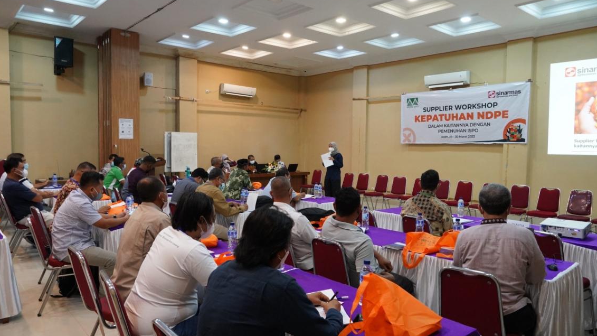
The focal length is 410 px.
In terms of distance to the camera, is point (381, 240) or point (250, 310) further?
point (381, 240)

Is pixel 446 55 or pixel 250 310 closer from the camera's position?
pixel 250 310

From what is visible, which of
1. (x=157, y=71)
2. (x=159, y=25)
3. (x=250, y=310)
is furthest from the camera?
(x=157, y=71)

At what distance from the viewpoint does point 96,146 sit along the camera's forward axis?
931 cm

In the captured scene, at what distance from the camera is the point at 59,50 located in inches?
331

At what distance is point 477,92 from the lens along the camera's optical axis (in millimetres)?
8748

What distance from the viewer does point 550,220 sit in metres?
3.95

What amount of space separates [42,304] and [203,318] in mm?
2943

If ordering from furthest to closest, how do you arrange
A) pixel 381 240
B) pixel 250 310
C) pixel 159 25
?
pixel 159 25, pixel 381 240, pixel 250 310

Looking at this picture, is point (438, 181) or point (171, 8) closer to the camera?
point (438, 181)

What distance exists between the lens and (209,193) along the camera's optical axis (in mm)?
5103

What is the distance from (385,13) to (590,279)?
5317mm

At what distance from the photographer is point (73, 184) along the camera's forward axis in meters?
4.45

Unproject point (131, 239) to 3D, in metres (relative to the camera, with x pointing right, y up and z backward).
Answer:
(-1.00, -0.43, -2.46)

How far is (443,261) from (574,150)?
615 cm

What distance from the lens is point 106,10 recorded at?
7296mm

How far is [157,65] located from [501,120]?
25.9ft

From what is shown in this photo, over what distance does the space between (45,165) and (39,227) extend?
575 cm

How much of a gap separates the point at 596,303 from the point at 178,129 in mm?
8990

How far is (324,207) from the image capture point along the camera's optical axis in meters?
6.24

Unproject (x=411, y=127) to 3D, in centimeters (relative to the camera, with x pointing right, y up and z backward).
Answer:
(274, 99, -994)

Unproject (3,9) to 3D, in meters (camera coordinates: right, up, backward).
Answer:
(-5.12, 2.74, -7.19)

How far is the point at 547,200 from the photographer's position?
6547 millimetres
